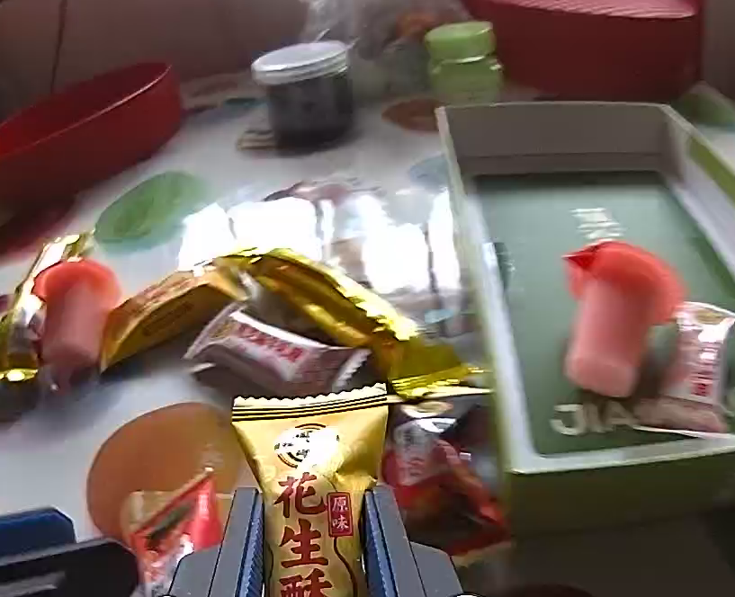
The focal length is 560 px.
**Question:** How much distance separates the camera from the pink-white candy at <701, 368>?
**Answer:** ~164 millimeters

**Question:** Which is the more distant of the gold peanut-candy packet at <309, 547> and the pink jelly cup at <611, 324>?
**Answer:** the pink jelly cup

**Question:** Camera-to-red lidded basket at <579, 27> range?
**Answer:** ~377 millimeters

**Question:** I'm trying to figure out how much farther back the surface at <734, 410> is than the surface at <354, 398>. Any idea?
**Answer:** ~34 millimeters

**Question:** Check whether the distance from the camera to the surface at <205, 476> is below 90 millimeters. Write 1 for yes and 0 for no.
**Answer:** 0

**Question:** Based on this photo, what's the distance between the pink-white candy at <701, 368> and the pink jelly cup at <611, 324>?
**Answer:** ~36 millimeters

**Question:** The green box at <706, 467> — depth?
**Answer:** ~127 millimeters

